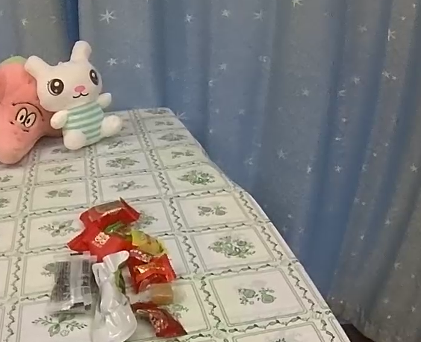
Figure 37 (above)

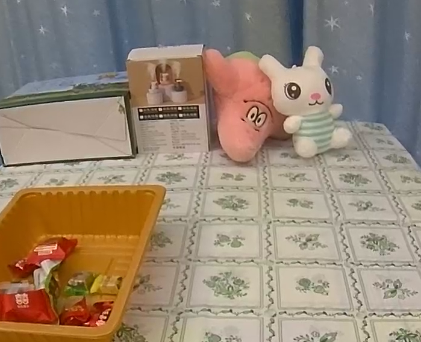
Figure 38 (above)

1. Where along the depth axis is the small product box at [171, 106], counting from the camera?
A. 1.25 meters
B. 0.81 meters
B.
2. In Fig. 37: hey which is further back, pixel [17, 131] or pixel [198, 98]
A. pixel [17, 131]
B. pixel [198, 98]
B.
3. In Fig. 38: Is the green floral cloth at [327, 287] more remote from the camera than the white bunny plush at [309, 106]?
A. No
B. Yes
A.
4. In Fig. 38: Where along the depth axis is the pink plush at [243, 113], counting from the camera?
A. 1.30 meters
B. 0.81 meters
B.
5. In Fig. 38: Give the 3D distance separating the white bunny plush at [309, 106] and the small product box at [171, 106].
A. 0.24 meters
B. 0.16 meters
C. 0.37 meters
A.
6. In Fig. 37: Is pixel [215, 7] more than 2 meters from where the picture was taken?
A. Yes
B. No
B.
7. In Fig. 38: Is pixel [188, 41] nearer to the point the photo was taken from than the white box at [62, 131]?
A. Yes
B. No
B.
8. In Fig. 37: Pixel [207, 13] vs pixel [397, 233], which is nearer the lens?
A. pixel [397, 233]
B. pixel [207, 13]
B.
